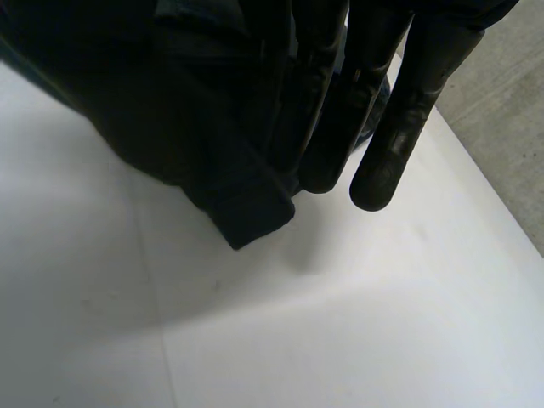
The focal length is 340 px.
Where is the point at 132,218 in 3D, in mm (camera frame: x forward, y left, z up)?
(236, 97, -12)

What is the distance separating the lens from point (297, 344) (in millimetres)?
249

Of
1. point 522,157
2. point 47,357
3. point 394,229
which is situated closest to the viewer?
point 47,357

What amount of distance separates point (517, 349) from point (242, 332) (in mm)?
308

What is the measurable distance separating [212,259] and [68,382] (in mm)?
111

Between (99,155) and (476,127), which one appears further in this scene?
(476,127)

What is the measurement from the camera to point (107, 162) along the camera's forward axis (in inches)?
9.67

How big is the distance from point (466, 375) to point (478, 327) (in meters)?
0.058

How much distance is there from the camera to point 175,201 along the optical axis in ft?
0.840

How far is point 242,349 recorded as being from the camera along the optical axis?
22.9 cm

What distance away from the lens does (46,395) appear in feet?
0.571

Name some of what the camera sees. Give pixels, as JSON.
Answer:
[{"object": "shorts", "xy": [195, 127]}]

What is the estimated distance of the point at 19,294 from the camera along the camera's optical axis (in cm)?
18.8

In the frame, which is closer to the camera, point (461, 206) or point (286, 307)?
point (286, 307)

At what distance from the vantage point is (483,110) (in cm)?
51.9

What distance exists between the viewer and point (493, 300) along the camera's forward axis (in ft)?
1.212

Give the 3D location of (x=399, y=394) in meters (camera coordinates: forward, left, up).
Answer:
(0.267, -0.105, -0.156)

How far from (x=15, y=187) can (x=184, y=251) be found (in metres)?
0.114
